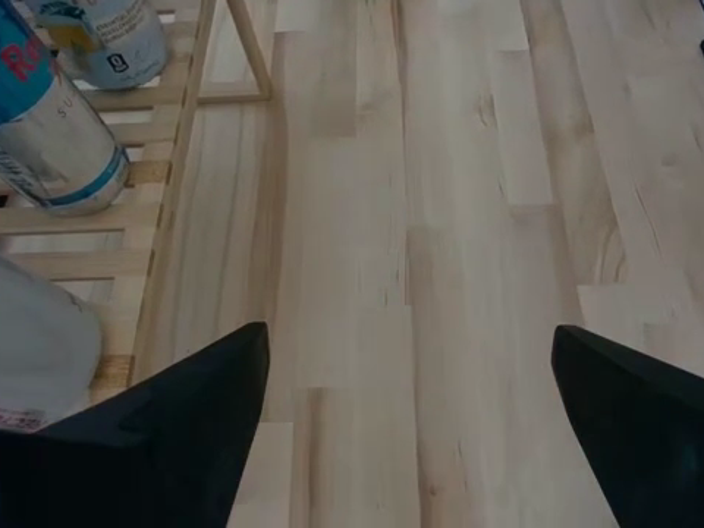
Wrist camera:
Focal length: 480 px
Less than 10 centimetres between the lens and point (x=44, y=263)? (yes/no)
No.
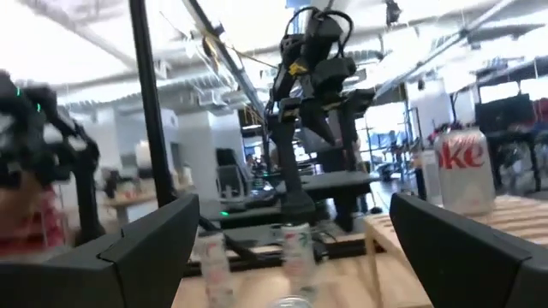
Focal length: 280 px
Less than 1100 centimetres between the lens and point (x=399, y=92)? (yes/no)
Yes.
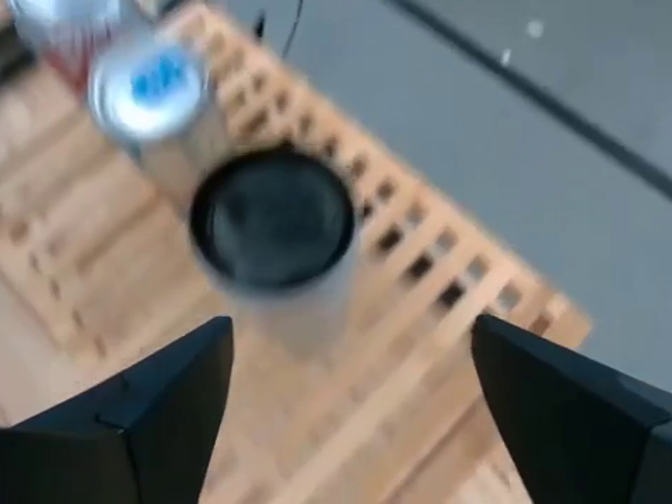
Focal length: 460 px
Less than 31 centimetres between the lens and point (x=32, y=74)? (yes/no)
No.
